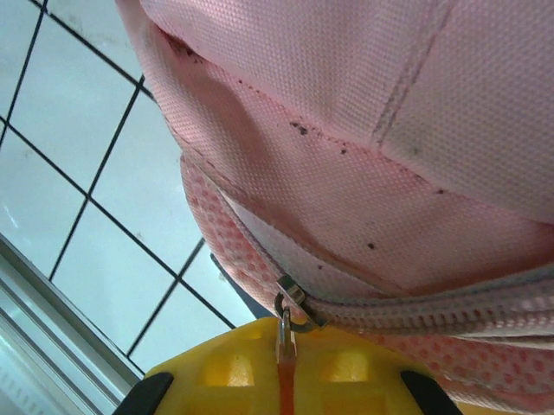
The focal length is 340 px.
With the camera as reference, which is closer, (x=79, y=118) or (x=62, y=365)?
(x=79, y=118)

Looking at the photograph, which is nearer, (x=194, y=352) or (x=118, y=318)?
(x=194, y=352)

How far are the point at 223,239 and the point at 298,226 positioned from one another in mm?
36

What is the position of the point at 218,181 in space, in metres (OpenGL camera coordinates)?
(-0.020, 0.010, -0.118)

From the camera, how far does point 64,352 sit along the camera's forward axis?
31.5 cm

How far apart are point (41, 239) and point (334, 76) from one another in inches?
12.26

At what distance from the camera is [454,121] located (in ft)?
0.260

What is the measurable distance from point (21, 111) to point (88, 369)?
232 millimetres

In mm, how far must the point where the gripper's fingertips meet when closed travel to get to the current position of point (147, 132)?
197

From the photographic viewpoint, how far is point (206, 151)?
0.387 ft

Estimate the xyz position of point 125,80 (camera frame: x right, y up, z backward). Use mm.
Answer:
(-107, 92, -239)

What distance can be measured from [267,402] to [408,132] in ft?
0.220

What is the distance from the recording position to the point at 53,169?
279 mm

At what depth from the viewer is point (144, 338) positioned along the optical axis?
0.282 meters

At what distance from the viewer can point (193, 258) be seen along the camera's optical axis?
0.819ft

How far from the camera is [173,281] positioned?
0.260m

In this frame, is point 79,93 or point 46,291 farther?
point 46,291

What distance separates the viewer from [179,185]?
0.792 ft

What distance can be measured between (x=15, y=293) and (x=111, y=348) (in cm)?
11.7

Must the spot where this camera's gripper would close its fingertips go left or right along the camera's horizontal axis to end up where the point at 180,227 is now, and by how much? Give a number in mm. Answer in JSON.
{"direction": "left", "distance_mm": 72}

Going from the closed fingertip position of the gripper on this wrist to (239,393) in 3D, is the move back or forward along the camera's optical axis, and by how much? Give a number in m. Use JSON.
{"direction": "back", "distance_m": 0.035}

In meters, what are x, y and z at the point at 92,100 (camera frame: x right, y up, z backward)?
(-0.137, 0.082, -0.252)

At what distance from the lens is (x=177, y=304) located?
0.864ft

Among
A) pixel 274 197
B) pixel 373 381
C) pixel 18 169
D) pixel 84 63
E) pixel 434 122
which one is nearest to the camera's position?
pixel 373 381

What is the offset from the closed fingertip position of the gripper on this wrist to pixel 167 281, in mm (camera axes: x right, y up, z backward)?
(-86, -20, -169)

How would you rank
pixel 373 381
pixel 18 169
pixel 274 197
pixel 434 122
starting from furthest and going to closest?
pixel 18 169 → pixel 274 197 → pixel 434 122 → pixel 373 381

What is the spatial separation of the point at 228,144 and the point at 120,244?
196 mm
